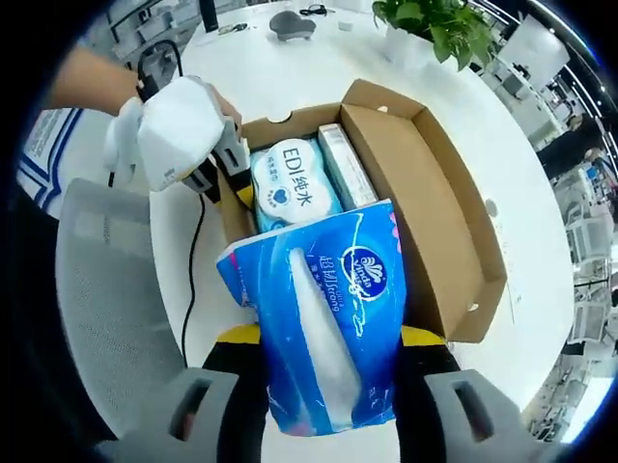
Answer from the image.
What distance separates the shoe box at (435,203) from the camera?
A. 0.34 m
B. 0.22 m
-> B.
Tell me how far into the scene the blue tissue pack at (323,319) sits, measured from the camera.
A. 0.04 m
B. 0.02 m
C. 0.16 m
D. 0.08 m
-> D.
Let me know the depth of the spot at (293,386).
A. 0.07 m
B. 0.15 m
C. 0.03 m
D. 0.02 m
-> A.
Between the blue tissue pack at (323,319) and the shoe box at (435,203), what's the distance?
A. 0.20 m
B. 0.42 m
-> A.
